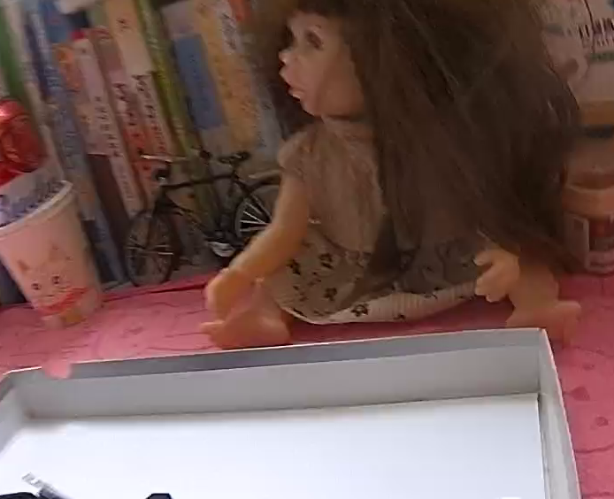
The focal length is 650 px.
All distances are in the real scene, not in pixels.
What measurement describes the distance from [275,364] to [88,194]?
293 mm

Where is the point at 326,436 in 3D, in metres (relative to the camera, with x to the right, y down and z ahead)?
(0.009, 0.085, 0.292)

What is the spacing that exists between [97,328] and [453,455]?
31.0cm

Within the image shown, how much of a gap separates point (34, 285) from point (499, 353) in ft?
1.15

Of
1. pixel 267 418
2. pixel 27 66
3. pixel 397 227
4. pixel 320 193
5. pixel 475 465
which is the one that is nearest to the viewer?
pixel 475 465

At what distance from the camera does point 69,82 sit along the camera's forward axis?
0.51 m

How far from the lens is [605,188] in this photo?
35.3 centimetres

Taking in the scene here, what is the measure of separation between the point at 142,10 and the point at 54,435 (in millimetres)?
320

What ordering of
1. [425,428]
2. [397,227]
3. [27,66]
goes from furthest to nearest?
[27,66]
[397,227]
[425,428]

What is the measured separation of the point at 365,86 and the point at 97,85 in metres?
0.27

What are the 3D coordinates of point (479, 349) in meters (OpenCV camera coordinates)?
(0.077, 0.044, 0.286)

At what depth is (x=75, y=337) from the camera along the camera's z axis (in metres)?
0.47

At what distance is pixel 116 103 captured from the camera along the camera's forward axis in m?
0.51

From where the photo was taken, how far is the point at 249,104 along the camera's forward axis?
0.49 meters

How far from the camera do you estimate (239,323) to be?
0.38 metres

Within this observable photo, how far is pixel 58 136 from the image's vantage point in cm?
51.5

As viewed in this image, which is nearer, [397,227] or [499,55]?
[499,55]

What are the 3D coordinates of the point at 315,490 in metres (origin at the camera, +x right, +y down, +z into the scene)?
(0.003, 0.099, 0.261)

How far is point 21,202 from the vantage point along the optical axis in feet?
1.47

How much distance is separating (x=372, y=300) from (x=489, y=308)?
67 mm

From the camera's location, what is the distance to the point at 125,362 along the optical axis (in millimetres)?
347

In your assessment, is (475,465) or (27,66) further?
(27,66)

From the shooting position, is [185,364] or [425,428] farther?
[185,364]
